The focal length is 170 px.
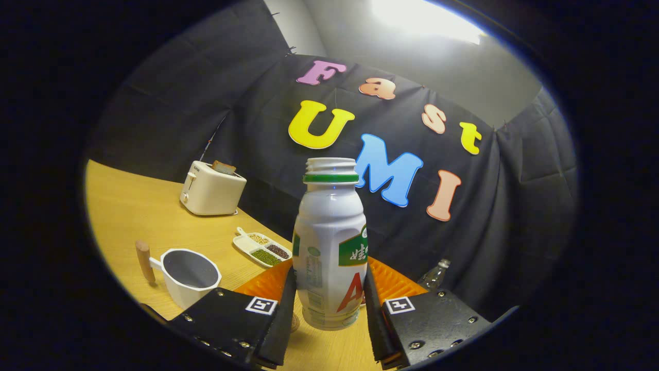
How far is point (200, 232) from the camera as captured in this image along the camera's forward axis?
37.7 cm

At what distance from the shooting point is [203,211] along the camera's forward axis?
1.507 feet

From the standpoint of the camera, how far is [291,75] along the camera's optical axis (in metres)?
1.062

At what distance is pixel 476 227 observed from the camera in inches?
25.77

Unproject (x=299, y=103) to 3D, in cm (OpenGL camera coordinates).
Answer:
(-22.8, 68.8, -97.9)

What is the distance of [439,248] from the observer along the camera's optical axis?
0.740 meters

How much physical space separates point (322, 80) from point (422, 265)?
5.048 feet

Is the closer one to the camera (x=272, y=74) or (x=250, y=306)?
(x=250, y=306)

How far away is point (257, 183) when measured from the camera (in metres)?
0.908

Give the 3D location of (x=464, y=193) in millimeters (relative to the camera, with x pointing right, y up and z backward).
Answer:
(748, -9, -759)

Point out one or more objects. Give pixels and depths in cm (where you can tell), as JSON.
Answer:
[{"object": "cup", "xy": [188, 276]}, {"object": "toaster", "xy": [210, 188], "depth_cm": 47.3}]

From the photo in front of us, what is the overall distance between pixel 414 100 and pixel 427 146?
15.63 inches

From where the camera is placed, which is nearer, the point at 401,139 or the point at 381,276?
the point at 381,276

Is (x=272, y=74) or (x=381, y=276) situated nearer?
(x=381, y=276)

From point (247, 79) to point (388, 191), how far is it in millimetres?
1622

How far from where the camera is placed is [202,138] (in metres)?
0.965

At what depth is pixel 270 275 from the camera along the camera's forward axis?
104mm

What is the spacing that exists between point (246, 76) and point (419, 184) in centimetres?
173.8
